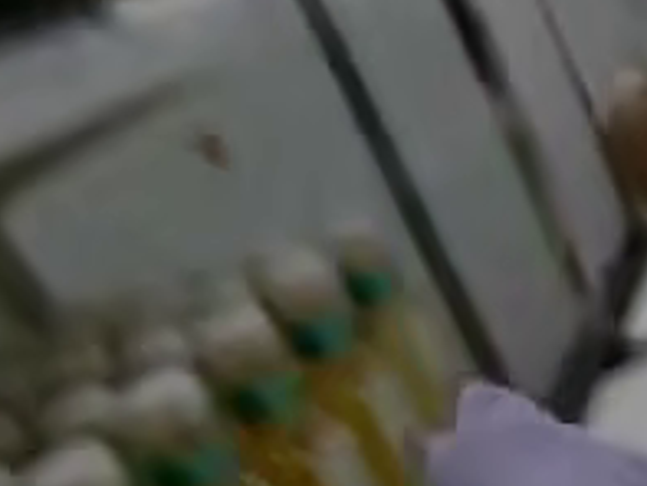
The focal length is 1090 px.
greater camera distance (the surface at column 336, row 313, the surface at column 389, row 119):
surface at column 389, row 119
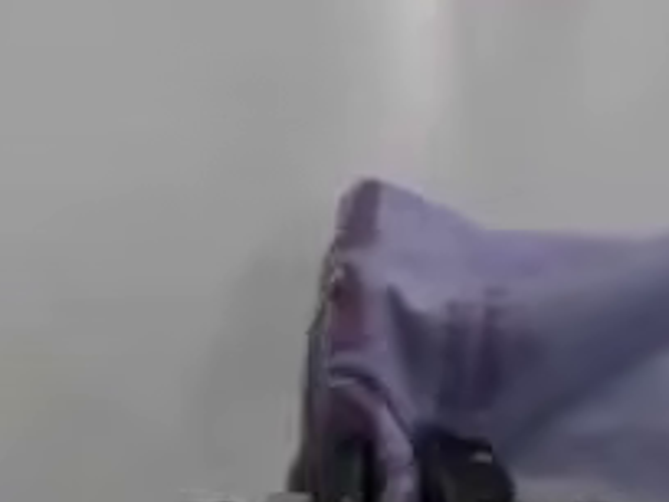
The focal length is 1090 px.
greater camera distance (the surface at column 647, row 96, the surface at column 185, row 451):
surface at column 647, row 96
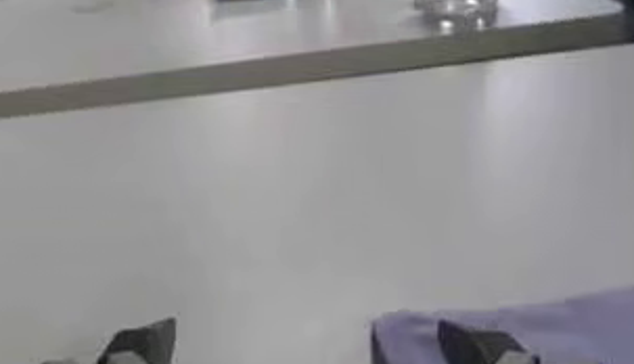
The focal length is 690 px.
greater camera distance (the surface at column 178, row 316, the surface at column 185, row 153):
surface at column 185, row 153
